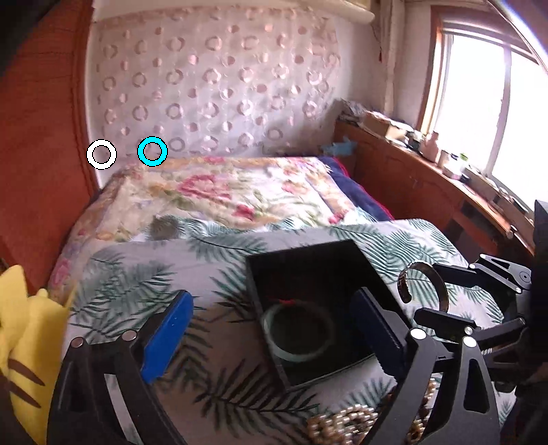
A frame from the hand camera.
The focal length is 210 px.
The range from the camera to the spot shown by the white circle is 55.2 inches.
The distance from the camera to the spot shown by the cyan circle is 63.7 inches.
